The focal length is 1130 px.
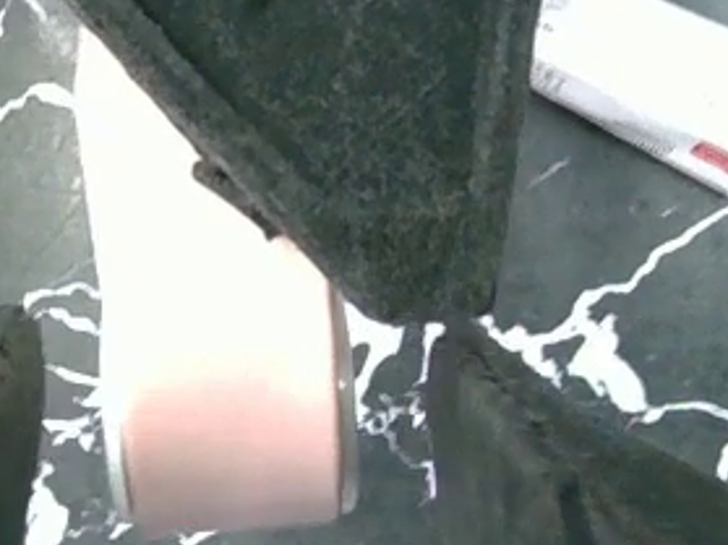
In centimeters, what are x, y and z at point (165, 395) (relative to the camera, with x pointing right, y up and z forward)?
(-2.0, -1.2, 11.5)

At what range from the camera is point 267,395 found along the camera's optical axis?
11.7 centimetres

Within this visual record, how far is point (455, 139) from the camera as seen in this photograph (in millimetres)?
95

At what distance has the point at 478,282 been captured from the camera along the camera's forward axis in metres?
0.101

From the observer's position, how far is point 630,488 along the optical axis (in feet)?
0.296

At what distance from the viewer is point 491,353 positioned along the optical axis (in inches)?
5.06

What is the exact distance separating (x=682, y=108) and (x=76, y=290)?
132mm

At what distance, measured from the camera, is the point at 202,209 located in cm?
11.1

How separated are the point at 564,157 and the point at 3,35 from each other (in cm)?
12.5

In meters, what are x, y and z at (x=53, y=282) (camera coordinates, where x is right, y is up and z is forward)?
(-0.070, -0.002, 0.247)

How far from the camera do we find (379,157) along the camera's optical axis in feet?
0.307

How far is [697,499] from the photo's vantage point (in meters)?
0.090

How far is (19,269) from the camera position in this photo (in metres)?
0.249

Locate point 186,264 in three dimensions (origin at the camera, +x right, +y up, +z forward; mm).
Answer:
(-18, 1, 112)
